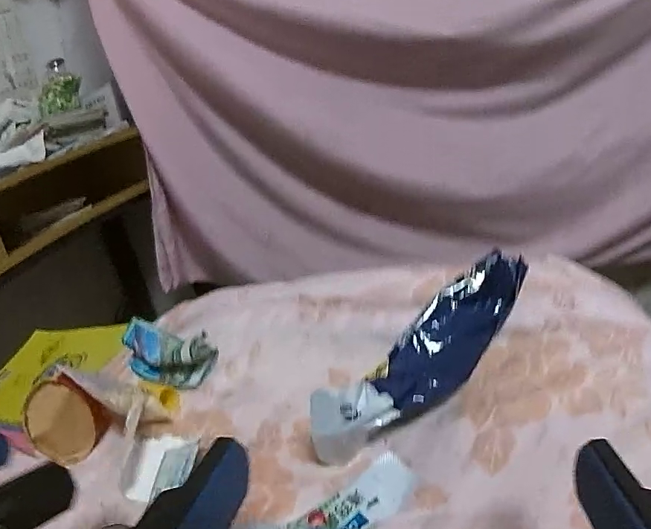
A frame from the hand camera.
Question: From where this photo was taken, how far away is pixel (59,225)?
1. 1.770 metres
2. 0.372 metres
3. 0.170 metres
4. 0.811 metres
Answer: 4

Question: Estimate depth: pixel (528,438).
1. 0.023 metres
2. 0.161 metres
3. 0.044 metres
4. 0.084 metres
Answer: 2

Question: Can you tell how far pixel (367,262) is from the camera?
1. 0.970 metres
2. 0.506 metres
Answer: 1

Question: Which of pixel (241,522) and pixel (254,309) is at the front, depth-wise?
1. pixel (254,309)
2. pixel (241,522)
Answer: 2

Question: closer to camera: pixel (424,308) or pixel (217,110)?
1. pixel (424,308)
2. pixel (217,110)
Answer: 1

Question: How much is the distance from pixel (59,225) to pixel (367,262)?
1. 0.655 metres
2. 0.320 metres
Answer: 1

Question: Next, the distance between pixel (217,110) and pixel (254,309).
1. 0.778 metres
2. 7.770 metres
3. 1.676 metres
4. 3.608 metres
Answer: 1

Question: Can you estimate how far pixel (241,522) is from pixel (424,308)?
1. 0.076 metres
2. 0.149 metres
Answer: 2

